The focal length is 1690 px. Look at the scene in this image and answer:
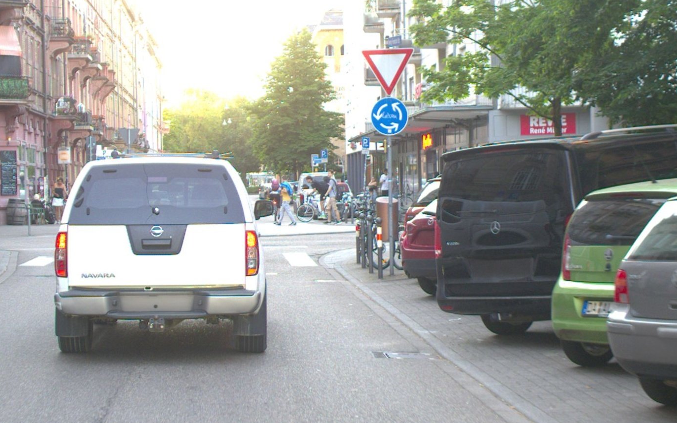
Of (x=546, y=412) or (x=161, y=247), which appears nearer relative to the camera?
(x=546, y=412)

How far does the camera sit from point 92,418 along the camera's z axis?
11097mm

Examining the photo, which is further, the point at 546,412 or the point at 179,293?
the point at 179,293

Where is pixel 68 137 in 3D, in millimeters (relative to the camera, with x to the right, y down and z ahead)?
(-11912, -3240, 74010)

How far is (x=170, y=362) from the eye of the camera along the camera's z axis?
14619 millimetres

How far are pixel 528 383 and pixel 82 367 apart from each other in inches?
148

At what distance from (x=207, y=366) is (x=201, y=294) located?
2.33ft

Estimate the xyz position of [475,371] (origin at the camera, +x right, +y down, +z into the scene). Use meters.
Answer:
(1.13, 1.32, 14.02)

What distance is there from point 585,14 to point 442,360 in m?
10.6

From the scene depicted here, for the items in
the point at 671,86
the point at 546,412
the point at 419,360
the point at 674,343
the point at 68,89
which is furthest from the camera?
the point at 68,89

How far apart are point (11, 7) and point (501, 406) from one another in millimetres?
51219

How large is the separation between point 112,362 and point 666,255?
18.4 feet

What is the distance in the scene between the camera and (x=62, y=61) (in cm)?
7357

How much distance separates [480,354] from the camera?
50.1 feet

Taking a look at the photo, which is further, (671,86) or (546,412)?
(671,86)

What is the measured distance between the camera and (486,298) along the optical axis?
15676mm

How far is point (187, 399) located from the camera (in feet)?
39.2

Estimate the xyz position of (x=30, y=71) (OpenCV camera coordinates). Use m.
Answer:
(-11.05, -5.00, 60.26)

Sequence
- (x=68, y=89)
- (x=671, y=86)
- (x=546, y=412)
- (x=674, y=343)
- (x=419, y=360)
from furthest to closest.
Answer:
(x=68, y=89) → (x=671, y=86) → (x=419, y=360) → (x=546, y=412) → (x=674, y=343)

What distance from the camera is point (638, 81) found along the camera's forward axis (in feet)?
83.2

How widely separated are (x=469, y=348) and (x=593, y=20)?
32.7 feet

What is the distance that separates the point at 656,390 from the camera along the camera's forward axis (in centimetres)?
1106

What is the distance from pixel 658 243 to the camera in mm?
10719
